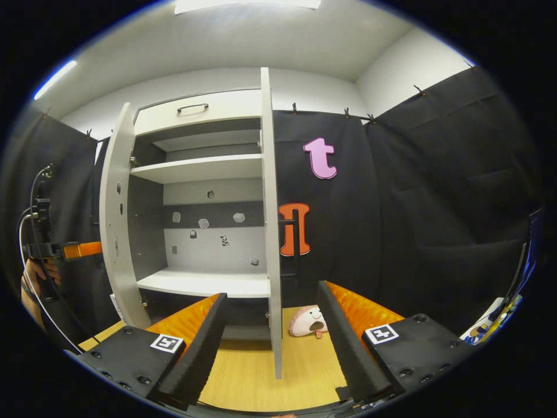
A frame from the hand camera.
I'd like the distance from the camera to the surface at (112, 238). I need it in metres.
0.448 m
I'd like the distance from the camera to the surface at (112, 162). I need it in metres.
0.432 m
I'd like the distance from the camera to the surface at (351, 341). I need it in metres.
0.068 m
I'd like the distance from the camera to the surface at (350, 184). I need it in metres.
1.253 m
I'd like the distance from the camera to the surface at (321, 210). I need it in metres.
1.205 m
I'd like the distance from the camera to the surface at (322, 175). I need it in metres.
1.230 m
